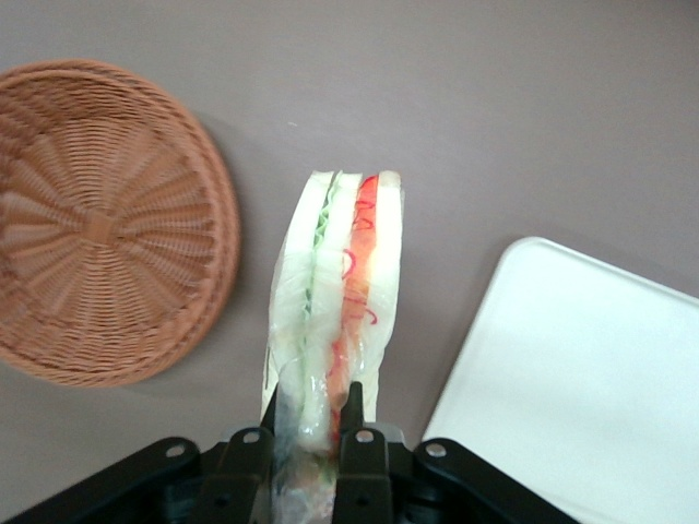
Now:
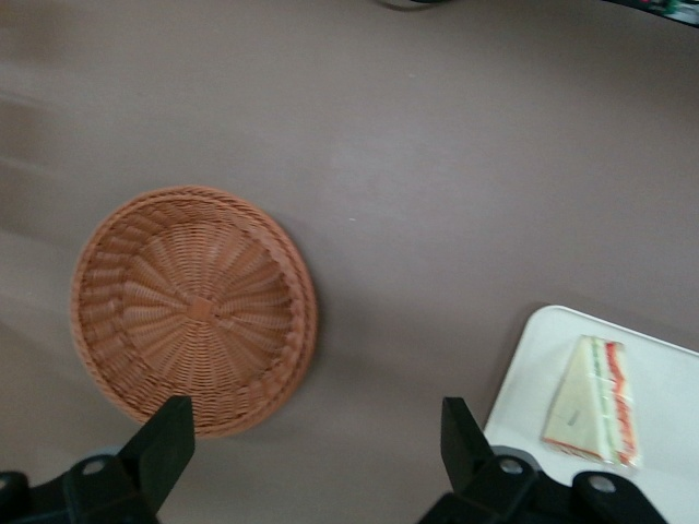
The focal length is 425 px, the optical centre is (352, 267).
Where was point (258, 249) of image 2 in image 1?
[173, 155]
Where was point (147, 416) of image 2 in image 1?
[26, 359]
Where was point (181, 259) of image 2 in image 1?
[76, 164]
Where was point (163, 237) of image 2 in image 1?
[53, 136]
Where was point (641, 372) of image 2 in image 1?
[632, 323]
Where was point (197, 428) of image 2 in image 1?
[87, 374]
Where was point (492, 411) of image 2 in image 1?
[454, 365]
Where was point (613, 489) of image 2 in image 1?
on the gripper
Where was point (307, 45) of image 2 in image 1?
out of view
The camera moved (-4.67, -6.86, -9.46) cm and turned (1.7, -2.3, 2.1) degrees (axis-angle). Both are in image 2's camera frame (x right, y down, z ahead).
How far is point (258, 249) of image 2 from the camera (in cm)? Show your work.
In image 1: (173, 155)
Lens distortion: small
Corrected for the turn = (173, 155) rotated by (-1.7, 2.3, -2.1) degrees = (190, 176)
Disparity in y = 176 - 249 = -73 px
Pixels from centre = 176 - 267 = -91 px
Depth = (focal length × move down - pixels from centre × move ahead) / disparity = (425 × (-6.86) - (-91) × (-9.46)) / (-73) = (-2915.5 - 860.86) / (-73) = -3776.36 / (-73) = 51.7 cm
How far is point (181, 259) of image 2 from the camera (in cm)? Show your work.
In image 1: (76, 164)
Lens distortion: small
Corrected for the turn = (76, 164) rotated by (-1.7, 2.3, -2.1) degrees = (98, 189)
Disparity in x = 98 - 181 = -83 px
Pixels from centre = 98 - 352 = -254 px
Depth = (focal length × move right - pixels from centre × move ahead) / disparity = (425 × (-4.67) - (-254) × (-9.46)) / (-83) = (-1984.75 - 2402.84) / (-83) = -4387.59 / (-83) = 52.9 cm
